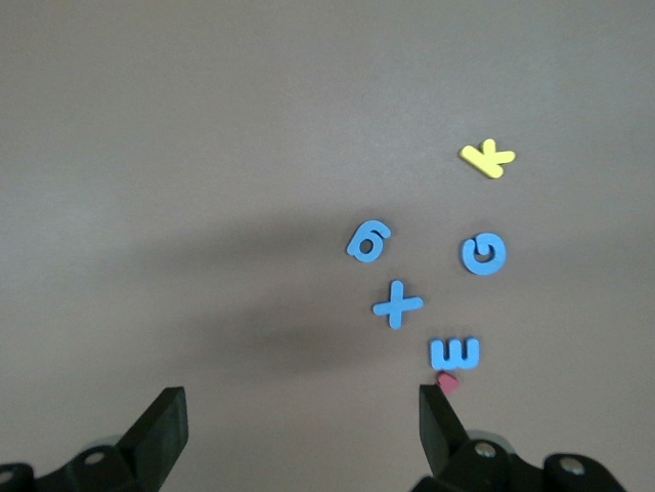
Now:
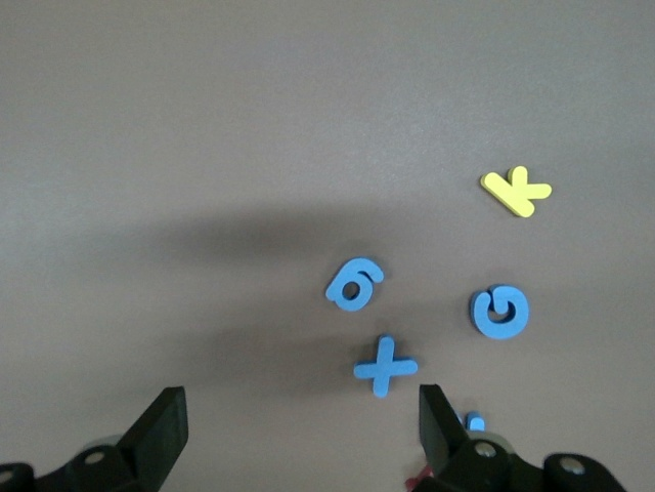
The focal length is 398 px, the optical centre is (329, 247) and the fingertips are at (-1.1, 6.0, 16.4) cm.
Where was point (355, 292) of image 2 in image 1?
[370, 247]
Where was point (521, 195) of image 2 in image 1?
[492, 161]
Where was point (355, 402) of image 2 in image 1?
[375, 335]
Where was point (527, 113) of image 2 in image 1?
[492, 97]
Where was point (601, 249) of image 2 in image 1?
[557, 198]
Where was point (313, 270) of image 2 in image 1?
[335, 233]
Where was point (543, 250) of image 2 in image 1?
[513, 203]
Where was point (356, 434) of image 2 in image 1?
[379, 360]
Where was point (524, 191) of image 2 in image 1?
[494, 158]
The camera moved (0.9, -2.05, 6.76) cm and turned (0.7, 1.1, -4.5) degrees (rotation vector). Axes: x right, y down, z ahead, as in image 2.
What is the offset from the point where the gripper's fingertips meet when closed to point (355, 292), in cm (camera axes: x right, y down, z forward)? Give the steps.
Same point in image 1: (370, 247)
Lens distortion: small
Without the rotation = (370, 247) rotated by (-0.7, -1.1, 4.5) degrees = (362, 255)
Disparity in y = 255 - 292 = -37 px
Pixels from centre = 255 - 247 = 8 px
Depth = (focal length × move down - pixels from centre × move ahead) / disparity = (398 × (-2.05) - 8 × 6.76) / (-37) = (-815.9 - 54.08) / (-37) = -869.98 / (-37) = 23.5 cm
Right of the camera = (x - centre x) × depth / focal length = (355 - 329) × 23.5 / 398 = 1.5 cm
Down from the camera = (y - centre y) × depth / focal length = (292 - 247) × 23.5 / 398 = 2.7 cm
Offset = (right, down, depth) - fingertips = (1.5, 2.7, 23.5) - (-1.1, 6.0, 16.4) = (2.6, -3.3, 7.1) cm
Between the fingers? no
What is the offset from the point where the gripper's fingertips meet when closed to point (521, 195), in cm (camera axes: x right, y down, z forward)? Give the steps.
Same point in image 1: (492, 161)
Lens distortion: small
Without the rotation = (492, 161) rotated by (-0.7, -1.1, 4.5) degrees = (489, 179)
Disparity in x = 489 - 521 = -32 px
Pixels from centre = 489 - 329 = 160 px
Depth = (focal length × move right - pixels from centre × move ahead) / disparity = (398 × 0.9 - 160 × 6.76) / (-32) = (358.2 - 1081.6) / (-32) = -723.4 / (-32) = 22.6 cm
Right of the camera = (x - centre x) × depth / focal length = (521 - 329) × 22.6 / 398 = 10.9 cm
Down from the camera = (y - centre y) × depth / focal length = (195 - 247) × 22.6 / 398 = -3.0 cm
Offset = (right, down, depth) - fingertips = (10.9, -3.0, 22.6) - (-1.1, 6.0, 16.4) = (12.0, -9.0, 6.2) cm
Between the fingers? no
